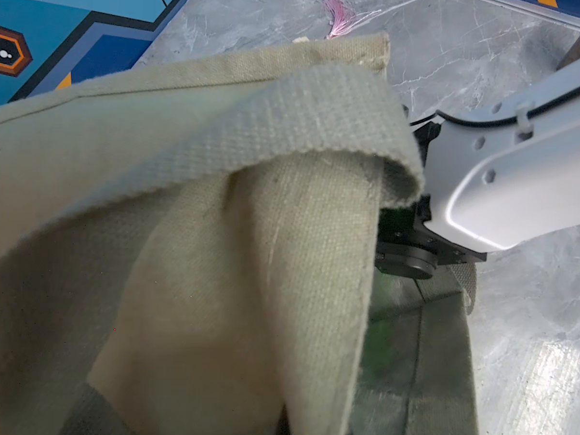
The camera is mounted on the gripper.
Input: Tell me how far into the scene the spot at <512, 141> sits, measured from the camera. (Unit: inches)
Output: 5.5
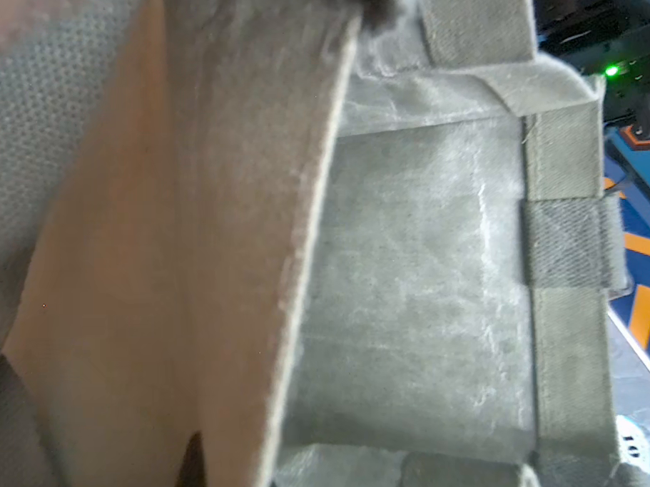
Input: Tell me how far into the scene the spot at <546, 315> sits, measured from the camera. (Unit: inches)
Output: 9.7
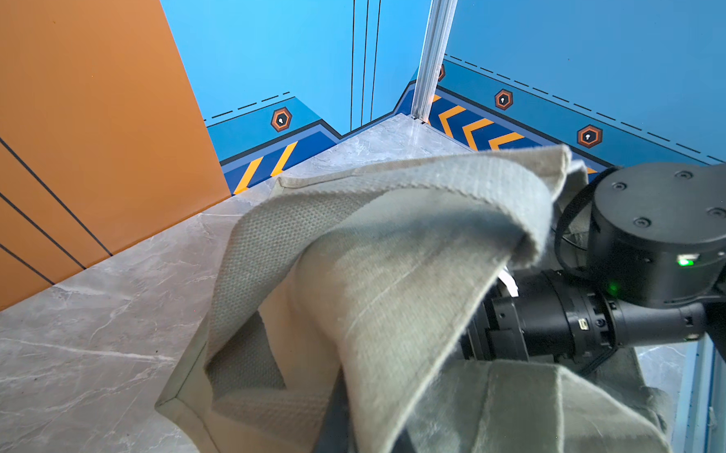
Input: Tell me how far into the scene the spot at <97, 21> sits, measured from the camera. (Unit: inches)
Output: 11.6
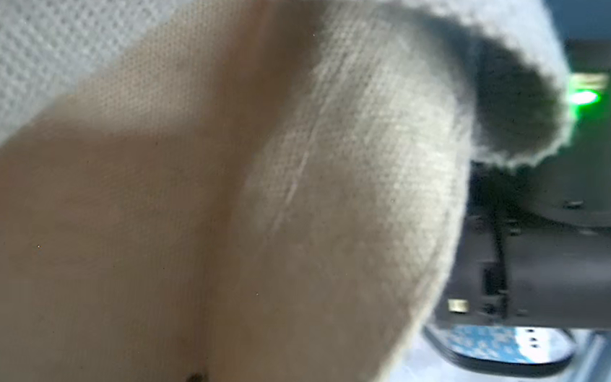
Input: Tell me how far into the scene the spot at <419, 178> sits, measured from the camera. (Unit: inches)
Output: 2.6
